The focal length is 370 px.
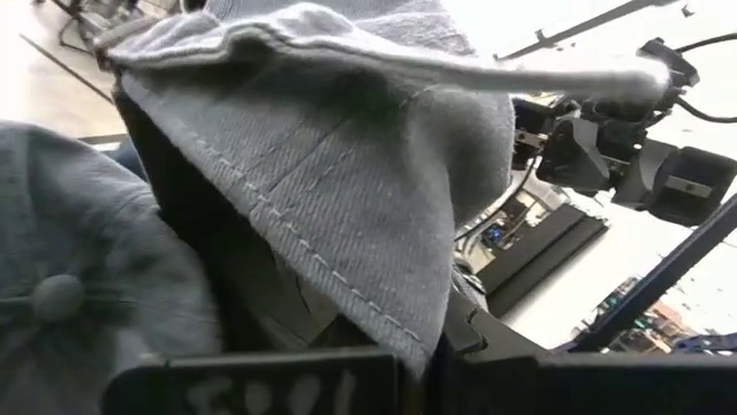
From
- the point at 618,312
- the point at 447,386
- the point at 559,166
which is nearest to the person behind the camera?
the point at 447,386

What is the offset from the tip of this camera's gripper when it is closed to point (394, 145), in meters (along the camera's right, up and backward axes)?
(-0.005, 0.033, 0.031)

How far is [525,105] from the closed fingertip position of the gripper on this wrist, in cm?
28.9

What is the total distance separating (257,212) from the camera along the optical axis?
71 millimetres

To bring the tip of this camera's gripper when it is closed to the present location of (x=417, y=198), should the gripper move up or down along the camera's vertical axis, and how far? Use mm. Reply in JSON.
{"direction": "up", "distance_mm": 22}

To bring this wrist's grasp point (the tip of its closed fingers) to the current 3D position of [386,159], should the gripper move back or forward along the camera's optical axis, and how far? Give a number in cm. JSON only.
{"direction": "back", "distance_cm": 3.2}

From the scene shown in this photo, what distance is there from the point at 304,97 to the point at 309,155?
0.043 ft

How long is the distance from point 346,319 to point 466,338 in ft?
0.070

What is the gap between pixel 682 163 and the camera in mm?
313

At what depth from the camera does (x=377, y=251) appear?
7.2 cm

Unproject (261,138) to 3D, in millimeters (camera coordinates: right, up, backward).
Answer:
(-23, 15, -77)

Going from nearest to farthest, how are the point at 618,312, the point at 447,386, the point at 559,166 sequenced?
1. the point at 447,386
2. the point at 559,166
3. the point at 618,312

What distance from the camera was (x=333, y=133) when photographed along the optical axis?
7.6cm

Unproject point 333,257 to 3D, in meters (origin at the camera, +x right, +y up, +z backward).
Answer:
(-0.007, -0.009, -0.070)

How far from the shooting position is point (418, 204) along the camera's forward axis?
0.258 feet

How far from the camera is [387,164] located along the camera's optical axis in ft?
0.254

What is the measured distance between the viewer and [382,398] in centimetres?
3.7

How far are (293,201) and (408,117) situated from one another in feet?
0.102

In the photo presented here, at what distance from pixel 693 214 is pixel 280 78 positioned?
1.240ft

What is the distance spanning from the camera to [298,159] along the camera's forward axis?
75mm

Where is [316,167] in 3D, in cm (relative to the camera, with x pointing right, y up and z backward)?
(-1.1, 0.9, -7.4)

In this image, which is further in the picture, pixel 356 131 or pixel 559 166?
pixel 559 166

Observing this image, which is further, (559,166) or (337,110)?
(559,166)

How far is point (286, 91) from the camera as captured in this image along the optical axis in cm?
7.9

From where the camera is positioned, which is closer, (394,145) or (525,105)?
(394,145)

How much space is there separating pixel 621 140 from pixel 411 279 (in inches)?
12.93
